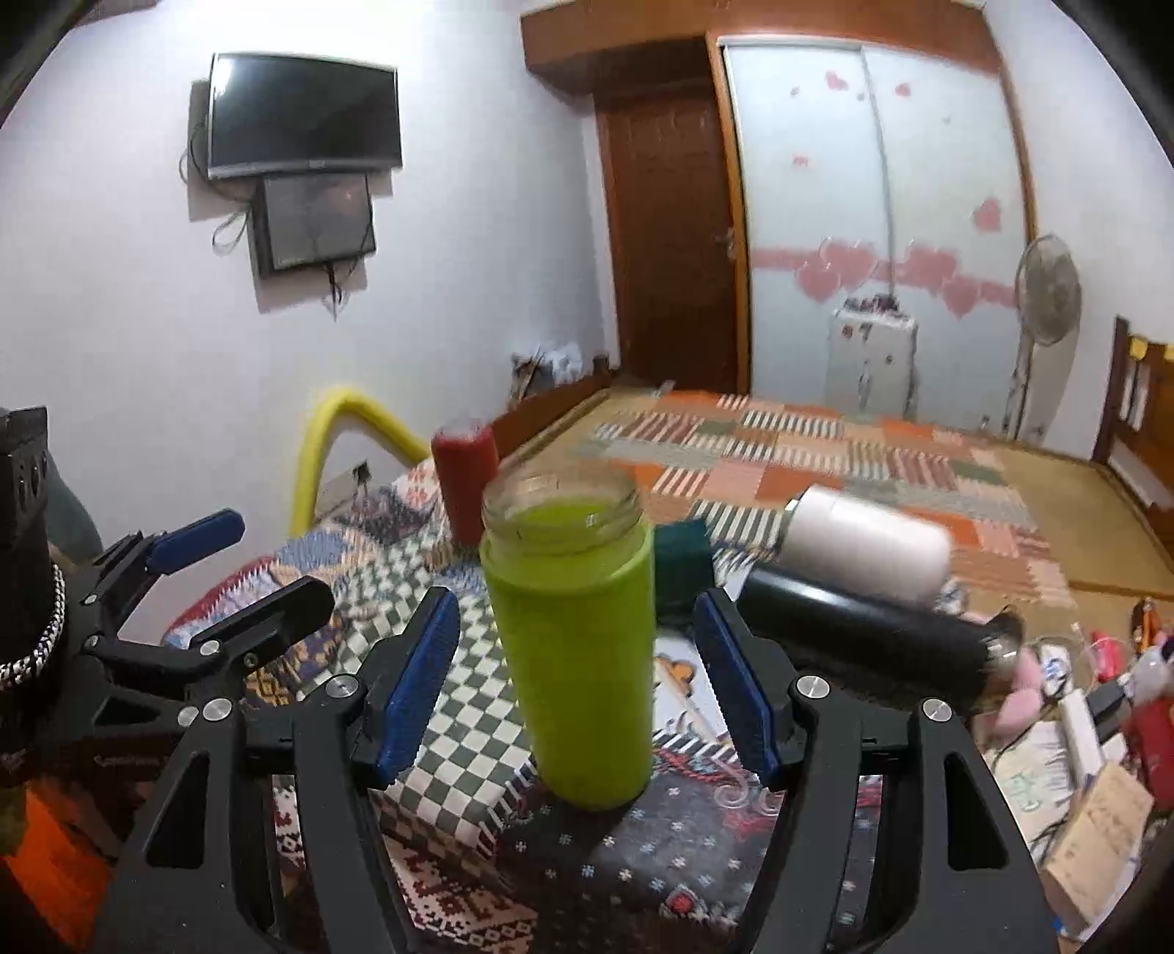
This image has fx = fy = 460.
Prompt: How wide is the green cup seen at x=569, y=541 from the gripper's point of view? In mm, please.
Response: That'd be about 56 mm.

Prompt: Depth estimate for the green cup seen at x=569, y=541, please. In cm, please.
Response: Its depth is about 13.6 cm.

